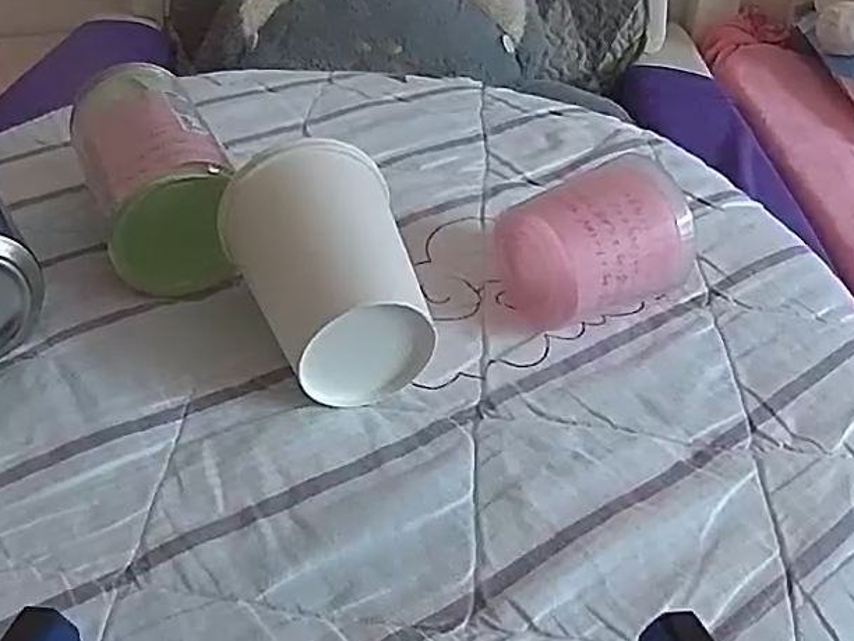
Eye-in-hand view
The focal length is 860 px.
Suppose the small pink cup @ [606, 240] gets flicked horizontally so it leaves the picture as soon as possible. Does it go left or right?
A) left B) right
B)

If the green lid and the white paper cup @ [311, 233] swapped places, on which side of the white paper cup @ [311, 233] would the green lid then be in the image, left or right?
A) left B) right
B)

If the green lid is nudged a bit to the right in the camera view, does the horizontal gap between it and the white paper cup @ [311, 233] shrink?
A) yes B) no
A)

